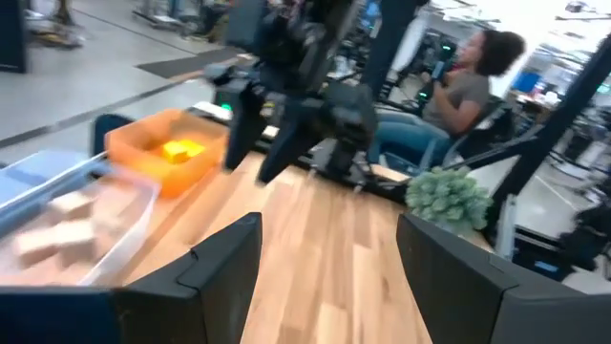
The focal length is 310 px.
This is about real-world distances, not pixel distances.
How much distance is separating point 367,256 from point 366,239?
44mm

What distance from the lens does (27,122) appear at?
6.311 feet

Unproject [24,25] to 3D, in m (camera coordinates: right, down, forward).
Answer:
(-2.199, -1.160, 2.385)

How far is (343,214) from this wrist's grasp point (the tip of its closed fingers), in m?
0.483

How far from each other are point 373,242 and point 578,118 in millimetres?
451

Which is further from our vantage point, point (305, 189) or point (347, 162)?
point (347, 162)

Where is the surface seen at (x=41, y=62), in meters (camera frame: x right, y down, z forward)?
(-2.379, -1.004, 2.738)

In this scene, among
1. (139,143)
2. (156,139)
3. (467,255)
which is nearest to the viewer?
(467,255)

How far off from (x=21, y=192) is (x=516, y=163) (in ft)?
2.604

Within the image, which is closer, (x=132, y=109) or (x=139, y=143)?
(x=139, y=143)

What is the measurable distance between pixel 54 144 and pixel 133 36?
10.520 ft

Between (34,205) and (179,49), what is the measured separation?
492.4 centimetres

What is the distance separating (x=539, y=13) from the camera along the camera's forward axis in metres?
3.889

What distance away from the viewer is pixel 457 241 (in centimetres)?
8.3

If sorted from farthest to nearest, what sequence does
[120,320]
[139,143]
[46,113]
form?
[46,113], [139,143], [120,320]

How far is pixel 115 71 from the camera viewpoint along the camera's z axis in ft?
10.256

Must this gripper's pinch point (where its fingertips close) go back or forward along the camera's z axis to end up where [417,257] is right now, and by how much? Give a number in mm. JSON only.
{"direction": "back", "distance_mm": 17}

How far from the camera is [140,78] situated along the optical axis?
316.0 centimetres

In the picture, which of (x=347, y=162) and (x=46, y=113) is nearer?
(x=347, y=162)

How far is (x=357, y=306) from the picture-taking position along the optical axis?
15.93 inches

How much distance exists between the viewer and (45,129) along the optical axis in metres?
1.931

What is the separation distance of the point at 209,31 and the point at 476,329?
6016 mm

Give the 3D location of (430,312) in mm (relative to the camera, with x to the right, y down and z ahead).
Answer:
(34, 39, 86)

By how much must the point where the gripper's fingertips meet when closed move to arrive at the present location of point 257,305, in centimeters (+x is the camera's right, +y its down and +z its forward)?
(-6.8, 13.2, 24.8)

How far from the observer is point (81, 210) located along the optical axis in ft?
1.181

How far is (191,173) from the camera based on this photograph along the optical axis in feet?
1.596

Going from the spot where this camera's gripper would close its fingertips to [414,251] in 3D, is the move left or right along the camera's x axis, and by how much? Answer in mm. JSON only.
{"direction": "right", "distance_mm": 23}
